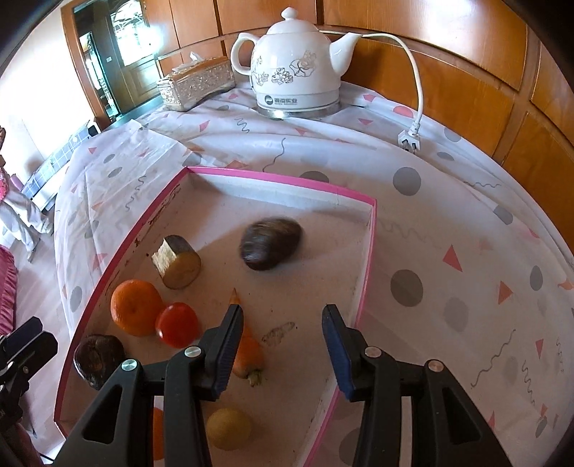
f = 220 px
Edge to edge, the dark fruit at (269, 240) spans forty-five millimetres.
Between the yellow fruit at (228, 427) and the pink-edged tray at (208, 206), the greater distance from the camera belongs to the pink-edged tray.
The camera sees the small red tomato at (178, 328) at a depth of one hundred eighteen millimetres.
